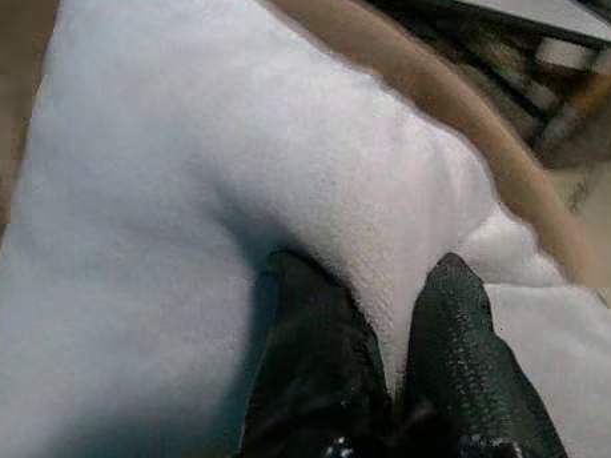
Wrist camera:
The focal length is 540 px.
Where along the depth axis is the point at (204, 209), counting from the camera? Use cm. 10.1 centimetres
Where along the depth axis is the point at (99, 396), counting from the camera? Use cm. 10.6 centimetres
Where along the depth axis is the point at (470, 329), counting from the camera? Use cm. 6.7 centimetres
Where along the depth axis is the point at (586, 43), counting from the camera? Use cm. 96.3 centimetres
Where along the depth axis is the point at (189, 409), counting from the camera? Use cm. 10.0 centimetres
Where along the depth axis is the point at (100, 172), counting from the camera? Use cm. 11.4 centimetres
